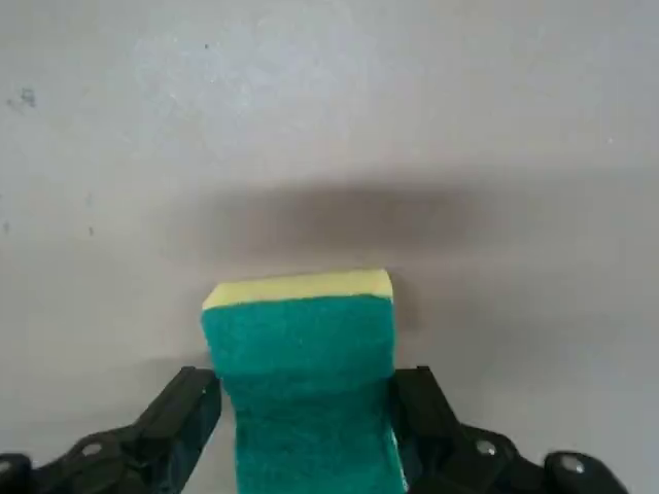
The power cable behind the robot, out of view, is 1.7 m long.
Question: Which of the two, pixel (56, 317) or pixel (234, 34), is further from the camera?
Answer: pixel (56, 317)

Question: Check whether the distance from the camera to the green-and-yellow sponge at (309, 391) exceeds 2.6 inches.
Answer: yep

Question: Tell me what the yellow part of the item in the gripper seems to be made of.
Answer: sponge foam

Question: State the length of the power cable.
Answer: The power cable is 1.7 m long.

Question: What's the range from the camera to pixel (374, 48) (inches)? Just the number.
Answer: 5.6

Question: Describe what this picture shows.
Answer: A black two-fingered gripper holds a green and yellow sponge over a plain, pale grayish surface with a few small marks and a soft shadow.

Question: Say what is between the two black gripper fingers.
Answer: a green and yellow sponge

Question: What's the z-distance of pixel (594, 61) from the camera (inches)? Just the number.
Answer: 5.5

